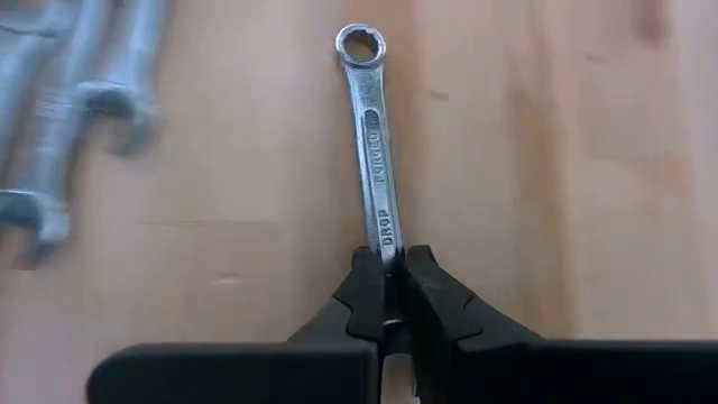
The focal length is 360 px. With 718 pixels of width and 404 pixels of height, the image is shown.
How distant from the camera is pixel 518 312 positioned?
92 millimetres

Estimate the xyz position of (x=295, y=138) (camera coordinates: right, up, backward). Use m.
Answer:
(-0.017, 0.017, -0.095)

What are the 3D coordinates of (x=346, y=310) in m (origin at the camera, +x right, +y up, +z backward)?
(-0.003, -0.020, -0.068)

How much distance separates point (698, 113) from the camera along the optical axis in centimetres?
9.6

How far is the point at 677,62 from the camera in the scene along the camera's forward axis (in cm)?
9.7

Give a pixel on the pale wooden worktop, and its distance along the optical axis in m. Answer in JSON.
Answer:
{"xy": [561, 168], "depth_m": 0.095}

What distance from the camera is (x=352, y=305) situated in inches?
2.73

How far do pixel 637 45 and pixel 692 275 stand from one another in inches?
2.46

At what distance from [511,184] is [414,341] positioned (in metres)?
0.05

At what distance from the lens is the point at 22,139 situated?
0.09 meters

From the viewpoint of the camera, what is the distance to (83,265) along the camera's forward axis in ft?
0.30

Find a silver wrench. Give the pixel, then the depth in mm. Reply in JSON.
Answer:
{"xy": [371, 141], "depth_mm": 94}

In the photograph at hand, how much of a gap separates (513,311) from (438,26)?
0.08m

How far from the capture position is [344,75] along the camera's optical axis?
3.80 inches

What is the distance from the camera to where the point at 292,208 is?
9.3 centimetres

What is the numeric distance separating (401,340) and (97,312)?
0.253 ft
